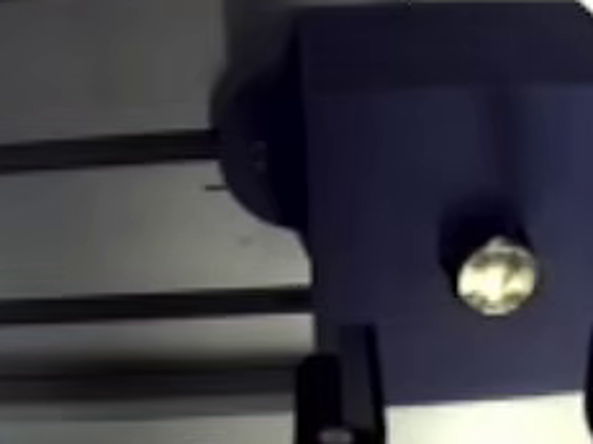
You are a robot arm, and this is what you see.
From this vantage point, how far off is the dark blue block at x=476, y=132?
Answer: Depth: 191 millimetres.
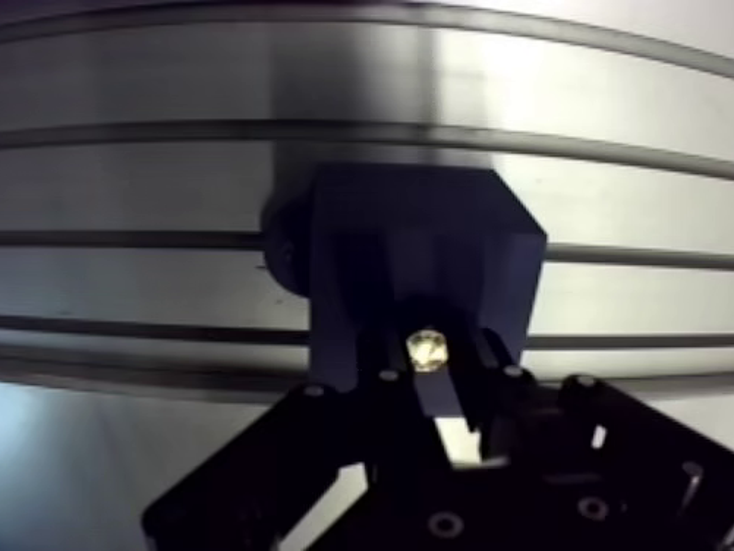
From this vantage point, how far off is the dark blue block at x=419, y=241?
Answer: Depth: 171 millimetres.
